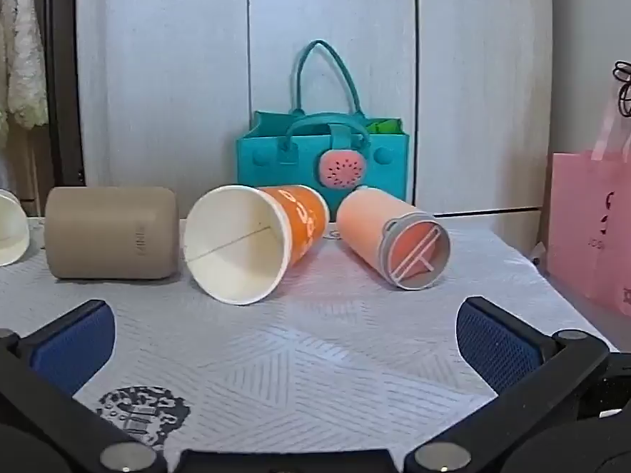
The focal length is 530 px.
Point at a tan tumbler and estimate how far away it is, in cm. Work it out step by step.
Position in the image: (111, 233)
Edge pixels: (111, 187), (111, 280)
Span in pixels = 280 - 187 = 93 px
Actual span ≈ 7.4 cm
Distance from the camera = focal length × actual span / span in pixels = 530 × 7.4 / 93 = 42.2 cm
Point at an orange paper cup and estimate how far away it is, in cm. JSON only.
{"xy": [251, 242], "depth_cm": 39.8}
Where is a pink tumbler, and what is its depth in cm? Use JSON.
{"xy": [392, 247], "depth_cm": 39.3}
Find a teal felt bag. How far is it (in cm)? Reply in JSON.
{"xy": [322, 150], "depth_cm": 88.9}
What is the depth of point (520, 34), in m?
1.093
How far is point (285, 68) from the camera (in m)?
1.060
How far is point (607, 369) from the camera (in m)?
0.078
